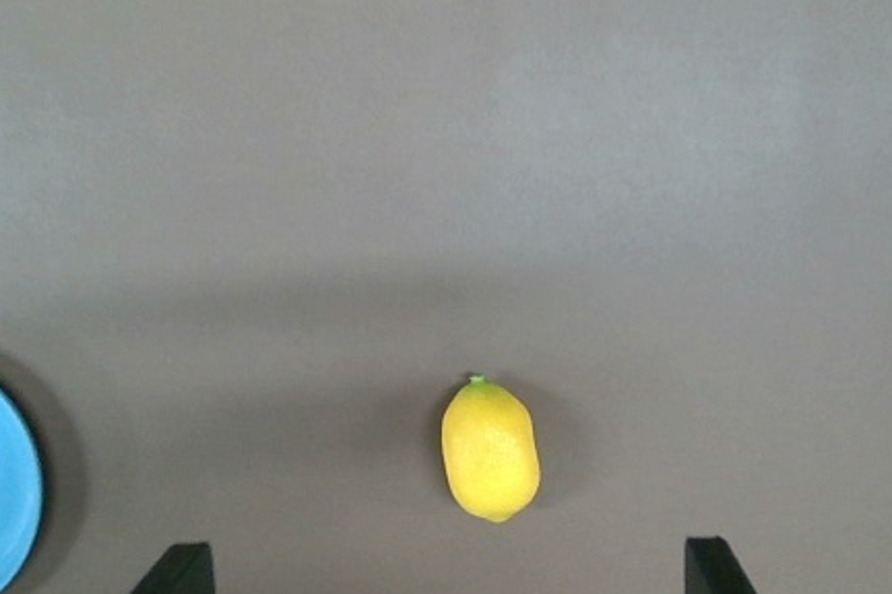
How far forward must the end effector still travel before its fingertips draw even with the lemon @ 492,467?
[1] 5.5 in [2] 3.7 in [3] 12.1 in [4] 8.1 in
3

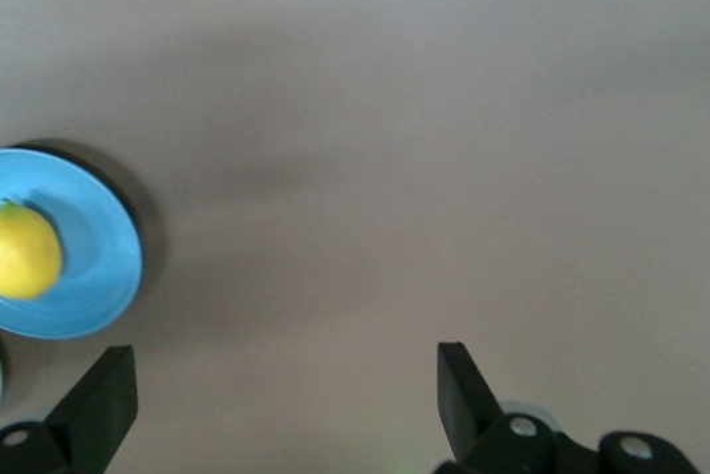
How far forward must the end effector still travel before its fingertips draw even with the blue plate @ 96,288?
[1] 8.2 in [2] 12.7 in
2

